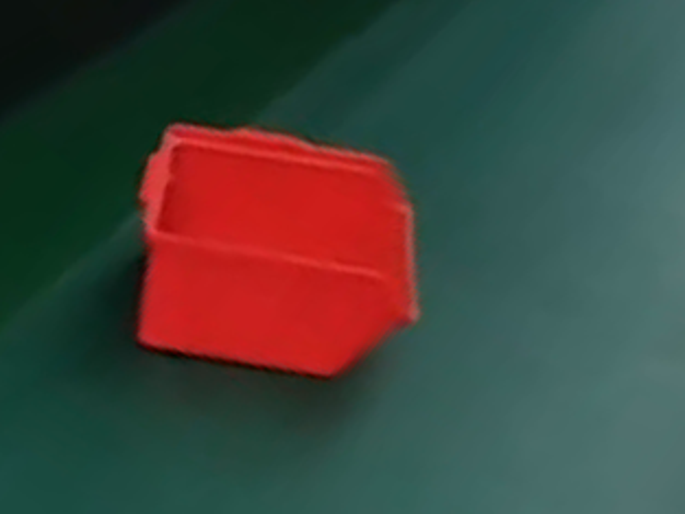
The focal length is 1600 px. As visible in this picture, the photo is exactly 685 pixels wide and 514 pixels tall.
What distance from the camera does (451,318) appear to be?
0.850m

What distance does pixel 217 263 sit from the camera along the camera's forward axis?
2.410ft

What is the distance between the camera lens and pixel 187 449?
0.676 metres

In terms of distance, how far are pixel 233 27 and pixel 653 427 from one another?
761mm

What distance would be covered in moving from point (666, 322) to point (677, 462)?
0.116 metres

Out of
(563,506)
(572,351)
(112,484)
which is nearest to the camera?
(112,484)

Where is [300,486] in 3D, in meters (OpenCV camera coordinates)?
(-0.017, 0.098, 0.678)

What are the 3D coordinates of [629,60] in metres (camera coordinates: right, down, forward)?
(0.203, -0.140, 1.208)

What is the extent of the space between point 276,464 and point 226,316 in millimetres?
86

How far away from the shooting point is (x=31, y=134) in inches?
61.61

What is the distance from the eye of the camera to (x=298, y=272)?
732mm

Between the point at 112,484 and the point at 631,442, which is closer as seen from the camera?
the point at 112,484

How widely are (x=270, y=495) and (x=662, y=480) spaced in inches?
7.32

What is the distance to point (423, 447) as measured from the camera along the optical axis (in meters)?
0.721

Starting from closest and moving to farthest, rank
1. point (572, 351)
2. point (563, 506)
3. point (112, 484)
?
1. point (112, 484)
2. point (563, 506)
3. point (572, 351)

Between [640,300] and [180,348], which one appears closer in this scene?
[180,348]

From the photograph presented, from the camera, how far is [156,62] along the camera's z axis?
1474mm

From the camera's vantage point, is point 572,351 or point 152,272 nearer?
point 152,272

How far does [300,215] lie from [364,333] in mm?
63

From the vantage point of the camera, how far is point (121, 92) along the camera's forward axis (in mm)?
1508

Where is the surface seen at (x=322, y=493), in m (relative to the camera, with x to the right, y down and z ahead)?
(-0.008, 0.100, 0.677)

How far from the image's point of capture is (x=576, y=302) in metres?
0.854

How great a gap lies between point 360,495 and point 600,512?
10.9cm
